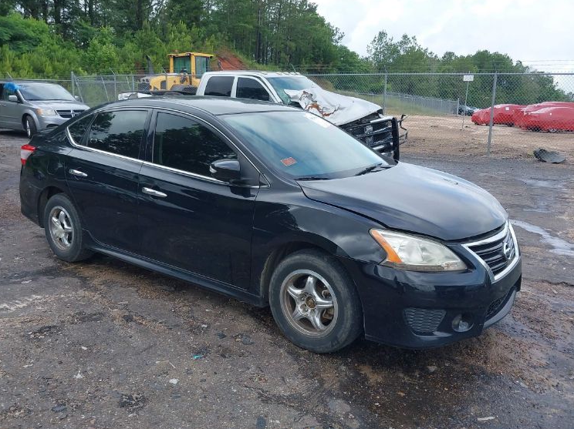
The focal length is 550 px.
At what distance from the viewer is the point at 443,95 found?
158 feet

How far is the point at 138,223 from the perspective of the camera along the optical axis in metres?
4.61

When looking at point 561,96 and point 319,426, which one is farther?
point 561,96

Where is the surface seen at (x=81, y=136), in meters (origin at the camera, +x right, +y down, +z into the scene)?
(-1.98, -0.75, 5.26)

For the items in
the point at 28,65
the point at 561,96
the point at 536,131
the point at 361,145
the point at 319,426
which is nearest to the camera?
the point at 319,426

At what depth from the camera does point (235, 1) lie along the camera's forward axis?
6695cm

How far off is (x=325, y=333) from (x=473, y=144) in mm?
15395

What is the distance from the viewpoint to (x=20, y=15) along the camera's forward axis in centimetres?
3758

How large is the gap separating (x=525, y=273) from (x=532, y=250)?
88 centimetres

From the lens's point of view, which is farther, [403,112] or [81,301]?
[403,112]

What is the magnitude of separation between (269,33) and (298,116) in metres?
69.9

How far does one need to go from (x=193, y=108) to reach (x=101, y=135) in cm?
110

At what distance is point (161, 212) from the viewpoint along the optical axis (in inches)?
174

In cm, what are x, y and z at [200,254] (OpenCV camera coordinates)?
(-67, 31, 422)

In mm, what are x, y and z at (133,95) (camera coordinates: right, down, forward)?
(-3147, -2441, 11203)

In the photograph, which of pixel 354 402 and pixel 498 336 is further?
pixel 498 336

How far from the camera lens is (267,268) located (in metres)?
3.89

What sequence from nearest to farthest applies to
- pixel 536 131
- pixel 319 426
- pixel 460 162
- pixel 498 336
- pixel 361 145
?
pixel 319 426 < pixel 498 336 < pixel 361 145 < pixel 460 162 < pixel 536 131

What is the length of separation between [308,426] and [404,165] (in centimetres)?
262

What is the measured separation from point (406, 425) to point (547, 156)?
41.6ft

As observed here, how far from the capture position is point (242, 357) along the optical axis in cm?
369

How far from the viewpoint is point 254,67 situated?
59135 mm

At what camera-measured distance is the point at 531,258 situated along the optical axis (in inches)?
232
